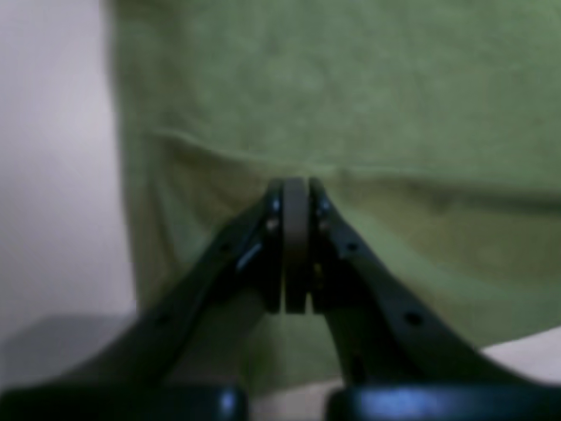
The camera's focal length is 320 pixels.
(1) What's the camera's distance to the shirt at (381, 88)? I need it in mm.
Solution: approx. 154 millimetres
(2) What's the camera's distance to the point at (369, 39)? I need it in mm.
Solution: approx. 153 millimetres
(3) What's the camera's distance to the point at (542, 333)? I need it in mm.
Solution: approx. 156 millimetres
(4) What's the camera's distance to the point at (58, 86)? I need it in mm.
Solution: approx. 123 millimetres
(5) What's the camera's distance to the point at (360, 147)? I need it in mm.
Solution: approx. 153 millimetres
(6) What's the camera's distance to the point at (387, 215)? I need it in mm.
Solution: approx. 154 millimetres
